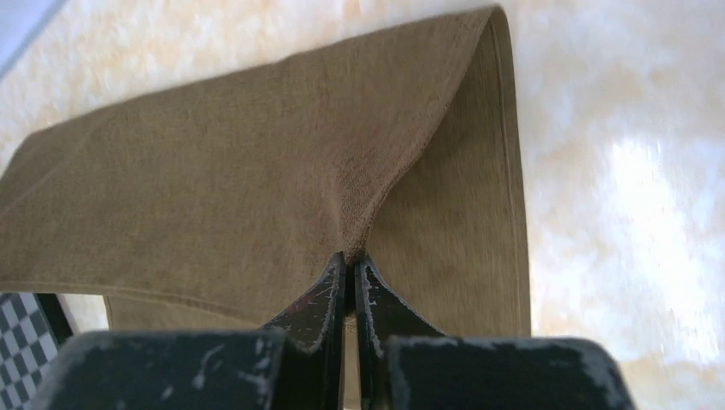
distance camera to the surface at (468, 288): 0.23 metres
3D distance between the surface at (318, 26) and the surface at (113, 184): 0.24 metres
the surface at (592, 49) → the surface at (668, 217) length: 0.10 metres
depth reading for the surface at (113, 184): 0.34 metres
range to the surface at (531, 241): 0.22 metres
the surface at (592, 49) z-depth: 0.20 metres
